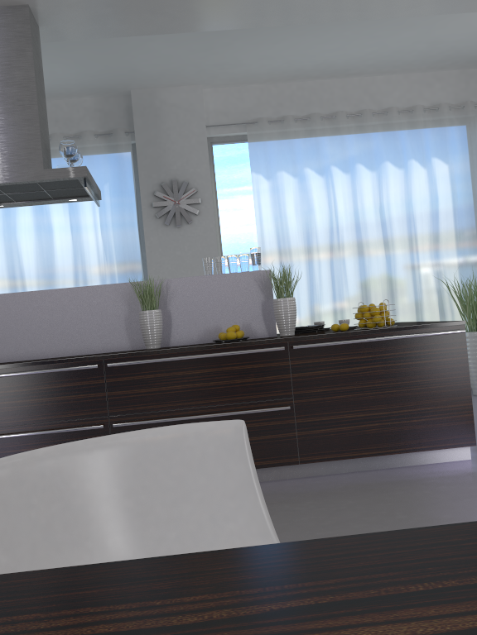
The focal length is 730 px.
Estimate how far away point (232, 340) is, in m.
4.621
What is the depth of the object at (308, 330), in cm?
510.8
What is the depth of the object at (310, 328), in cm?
510.8
